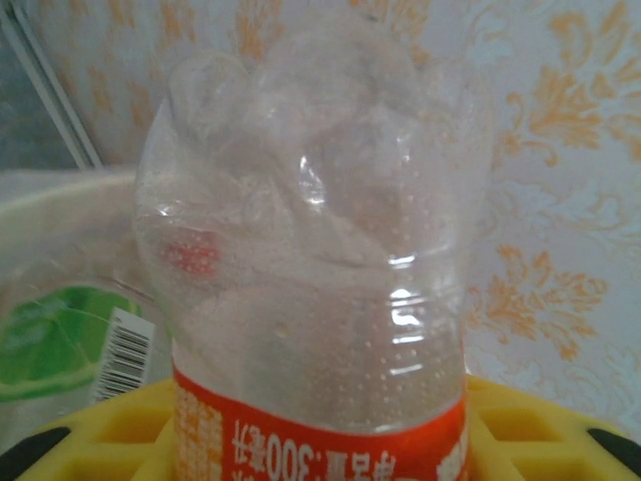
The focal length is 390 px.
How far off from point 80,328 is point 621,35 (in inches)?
7.88

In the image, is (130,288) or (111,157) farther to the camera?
(111,157)

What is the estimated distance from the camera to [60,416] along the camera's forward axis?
0.369 feet

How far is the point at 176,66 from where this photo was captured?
1.022 ft

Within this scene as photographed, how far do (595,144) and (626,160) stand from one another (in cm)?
1.1

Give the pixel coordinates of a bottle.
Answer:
[310,251]

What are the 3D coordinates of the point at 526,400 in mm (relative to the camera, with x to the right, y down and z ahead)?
(37, 30, 72)

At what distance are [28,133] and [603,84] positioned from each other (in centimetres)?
48.9

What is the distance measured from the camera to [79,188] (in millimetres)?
125

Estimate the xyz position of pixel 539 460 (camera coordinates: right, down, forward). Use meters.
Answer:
(0.032, 0.033, 0.057)

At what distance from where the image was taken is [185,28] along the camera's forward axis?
0.945ft

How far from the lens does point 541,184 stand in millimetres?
161

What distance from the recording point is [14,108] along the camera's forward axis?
40.4 cm

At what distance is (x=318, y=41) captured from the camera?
20.8 cm

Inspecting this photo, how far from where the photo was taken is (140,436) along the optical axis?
69mm

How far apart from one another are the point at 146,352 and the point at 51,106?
16.55 inches

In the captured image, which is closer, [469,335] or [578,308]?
[578,308]

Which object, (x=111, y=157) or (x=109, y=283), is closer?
(x=109, y=283)
